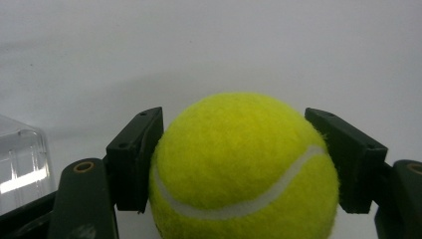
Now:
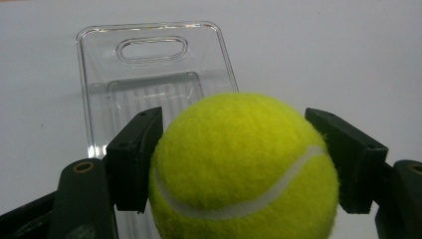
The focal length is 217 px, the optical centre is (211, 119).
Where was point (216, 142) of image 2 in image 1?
moved
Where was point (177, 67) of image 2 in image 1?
[5, 120]
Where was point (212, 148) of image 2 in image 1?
moved
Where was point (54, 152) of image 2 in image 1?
out of view
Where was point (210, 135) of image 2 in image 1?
moved
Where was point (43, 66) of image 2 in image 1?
out of view
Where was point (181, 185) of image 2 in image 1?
moved
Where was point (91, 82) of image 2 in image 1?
out of view
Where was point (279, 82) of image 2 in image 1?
hidden
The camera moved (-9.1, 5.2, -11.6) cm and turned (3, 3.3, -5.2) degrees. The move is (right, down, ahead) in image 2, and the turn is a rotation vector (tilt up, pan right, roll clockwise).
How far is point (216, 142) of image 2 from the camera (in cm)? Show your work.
Match in image 1: it moved, so can't triangulate
Depth ≈ 6.5 cm
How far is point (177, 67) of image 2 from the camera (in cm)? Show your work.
Match in image 1: (5, 120)
Lens distortion: small
Corrected for the turn = (5, 120) rotated by (-3, -3.3, 5.2) degrees = (-20, 111)
Shift in x = -20 - 177 = -197 px
Pixels from centre = -20 - 211 = -231 px
Depth = (focal length * move right - pixels from centre * move ahead) / shift = (217 * (-9.1) - (-231) * (-11.6)) / (-197) = (-1974.7 - 2679.6) / (-197) = -4654.3 / (-197) = 23.6 cm
